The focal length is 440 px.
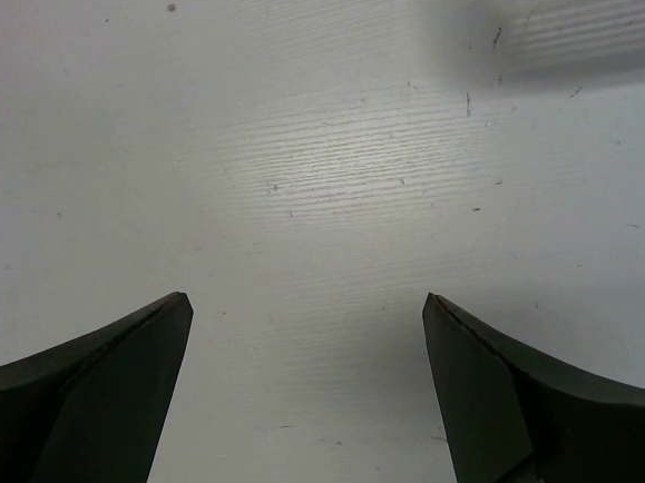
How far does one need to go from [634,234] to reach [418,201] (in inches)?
5.28

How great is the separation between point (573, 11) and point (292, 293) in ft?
0.841

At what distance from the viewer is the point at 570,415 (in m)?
0.062

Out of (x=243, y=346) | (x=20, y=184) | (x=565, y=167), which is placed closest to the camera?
(x=565, y=167)

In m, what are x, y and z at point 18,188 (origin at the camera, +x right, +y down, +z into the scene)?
(-0.256, -0.045, 0.367)

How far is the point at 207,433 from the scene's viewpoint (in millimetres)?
338

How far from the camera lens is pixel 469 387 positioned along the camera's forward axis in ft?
0.345

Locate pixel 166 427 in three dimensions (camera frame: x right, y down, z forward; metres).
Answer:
(-0.126, 0.151, 0.346)

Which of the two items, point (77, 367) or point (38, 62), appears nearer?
point (77, 367)

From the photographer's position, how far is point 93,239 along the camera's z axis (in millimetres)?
353

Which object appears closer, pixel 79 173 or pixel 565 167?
pixel 565 167

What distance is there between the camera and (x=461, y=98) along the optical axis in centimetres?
28.7

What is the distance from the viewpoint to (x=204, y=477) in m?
0.340

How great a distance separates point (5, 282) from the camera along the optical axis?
0.374 meters

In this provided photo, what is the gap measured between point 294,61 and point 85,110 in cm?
17.5

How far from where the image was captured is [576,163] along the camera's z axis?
0.898ft

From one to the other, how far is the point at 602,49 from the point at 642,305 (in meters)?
0.160

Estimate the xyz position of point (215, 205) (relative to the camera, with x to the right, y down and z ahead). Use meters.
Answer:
(-0.080, -0.027, 0.328)

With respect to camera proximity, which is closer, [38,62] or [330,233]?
[330,233]

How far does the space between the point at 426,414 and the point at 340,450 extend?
0.069 metres

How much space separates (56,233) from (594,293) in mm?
406

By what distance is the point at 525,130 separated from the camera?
0.280 metres

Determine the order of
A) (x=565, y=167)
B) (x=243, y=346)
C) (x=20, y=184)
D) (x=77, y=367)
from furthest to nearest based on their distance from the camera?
(x=20, y=184) > (x=243, y=346) > (x=565, y=167) > (x=77, y=367)
